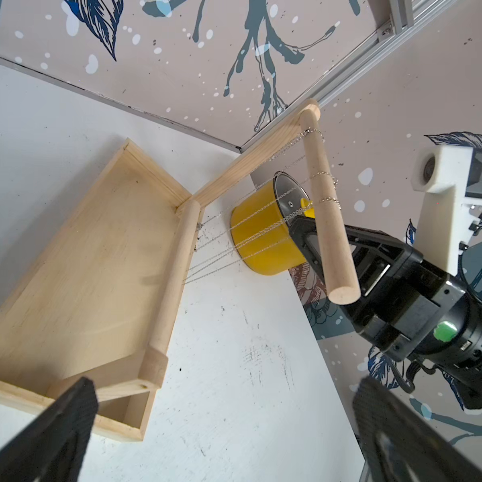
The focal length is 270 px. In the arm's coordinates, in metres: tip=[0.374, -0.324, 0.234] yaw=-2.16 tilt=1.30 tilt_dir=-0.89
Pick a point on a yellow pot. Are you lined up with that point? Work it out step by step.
Yellow pot: at (265, 260)
Where the gripper would land if lowered straight down: (24, 439)
Error right in the image ≈ 0.273 m
Error up in the image ≈ 0.269 m
Image right, in the arm's axes = (cos(yaw), sin(yaw)) = (cos(-2.16), sin(-2.16)) = (-0.556, -0.831)
Image up, in the arm's axes = (-sin(yaw), cos(yaw)) = (0.831, -0.556)
Move = error right × image right + error up × image up = 0.273 × (-0.556, -0.831) + 0.269 × (0.831, -0.556) = (0.072, -0.376) m
New position = tip + move = (0.374, -0.324) + (0.072, -0.376) = (0.446, -0.700) m
Distance to move = √(0.072² + (-0.376)²) = 0.383 m
Lined up (within 0.02 m)? 0.383 ≥ 0.02, so no
